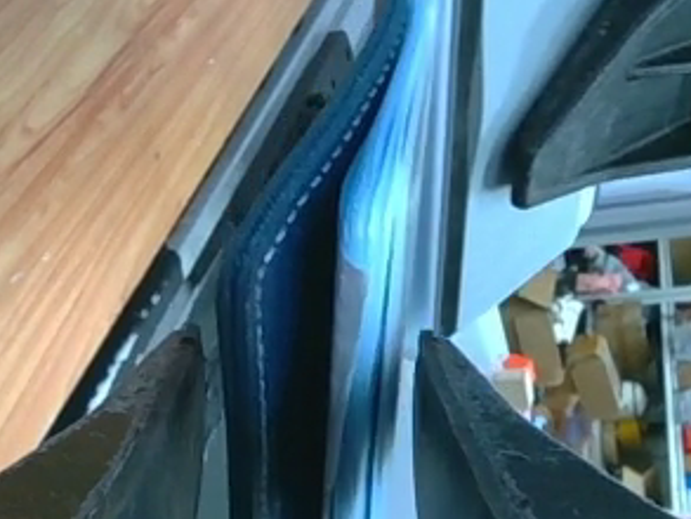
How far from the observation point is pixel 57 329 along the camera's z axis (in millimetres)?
318

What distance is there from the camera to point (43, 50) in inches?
12.78

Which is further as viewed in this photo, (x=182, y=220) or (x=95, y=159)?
(x=182, y=220)

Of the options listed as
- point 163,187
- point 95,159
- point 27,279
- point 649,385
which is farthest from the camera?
point 649,385

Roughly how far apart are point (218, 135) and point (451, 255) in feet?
0.890

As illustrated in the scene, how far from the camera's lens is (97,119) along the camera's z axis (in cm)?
35.2

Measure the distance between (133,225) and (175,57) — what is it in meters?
0.082

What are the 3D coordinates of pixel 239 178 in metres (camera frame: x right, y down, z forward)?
(-0.048, -0.037, 0.459)

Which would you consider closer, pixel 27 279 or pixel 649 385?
pixel 27 279

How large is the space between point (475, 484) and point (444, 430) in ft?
0.061

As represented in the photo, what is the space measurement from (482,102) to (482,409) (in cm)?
8.0

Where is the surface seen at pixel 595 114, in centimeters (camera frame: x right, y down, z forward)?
(5.0, -2.9, 20.4)

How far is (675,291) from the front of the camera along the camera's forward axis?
5071 mm

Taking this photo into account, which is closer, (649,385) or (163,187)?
(163,187)

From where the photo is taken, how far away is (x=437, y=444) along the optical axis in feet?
0.379

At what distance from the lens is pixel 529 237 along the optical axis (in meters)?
0.219

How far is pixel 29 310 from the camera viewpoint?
0.305m

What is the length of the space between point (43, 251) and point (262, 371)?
0.208 m

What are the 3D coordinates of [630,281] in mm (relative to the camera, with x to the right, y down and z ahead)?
(1451, 112, 5245)

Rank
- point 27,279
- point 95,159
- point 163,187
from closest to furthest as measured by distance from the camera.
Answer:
point 27,279 < point 95,159 < point 163,187

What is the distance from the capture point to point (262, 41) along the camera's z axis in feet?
1.646

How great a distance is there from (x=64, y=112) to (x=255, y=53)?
17.4 cm

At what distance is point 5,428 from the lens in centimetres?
29.1
